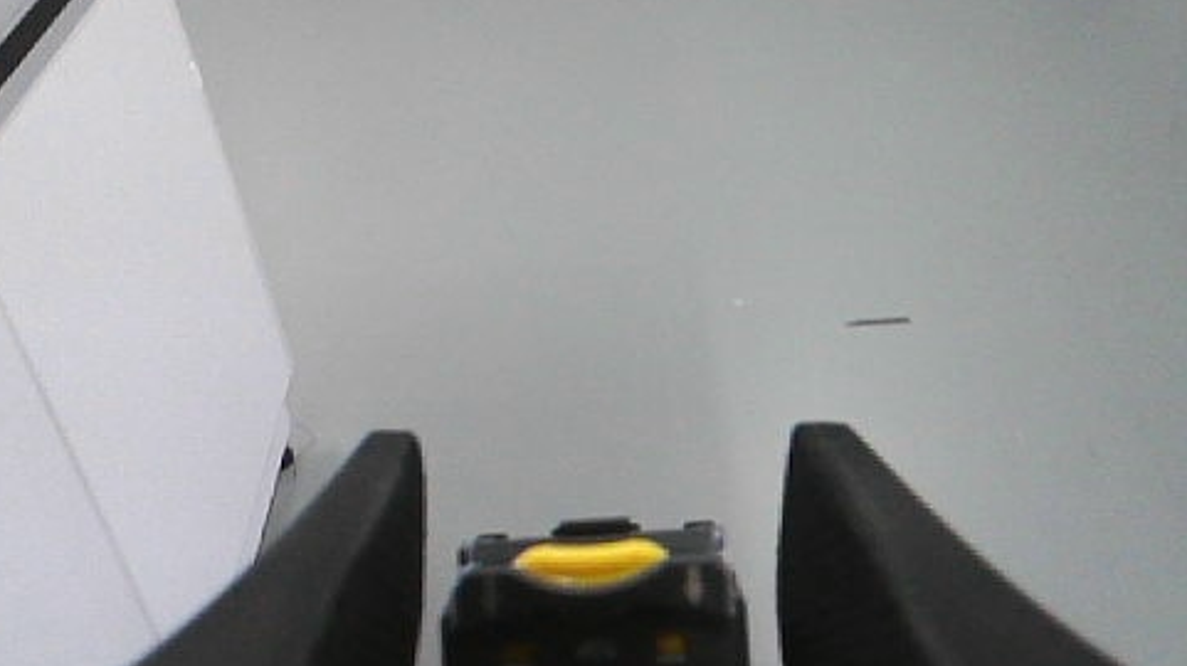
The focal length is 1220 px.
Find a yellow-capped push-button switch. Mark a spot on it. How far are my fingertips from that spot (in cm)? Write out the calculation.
Where the fingertips would meet: pixel (610, 510), depth ≈ 12.0 cm
Yellow-capped push-button switch: pixel (568, 566), depth ≈ 11.3 cm
Ahead = object depth − fingertip depth = 11.3 − 12.0 = -0.7 cm
Right of the fingertips ≈ -0.4 cm
Down from the fingertips ≈ 0.3 cm
Distance = √(ahead² + right² + down²) = √((-0.7)² + (-0.4)² + 0.3²) = 0.9 cm
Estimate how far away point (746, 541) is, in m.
1.395
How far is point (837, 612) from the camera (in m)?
0.100
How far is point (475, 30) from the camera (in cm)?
263.9
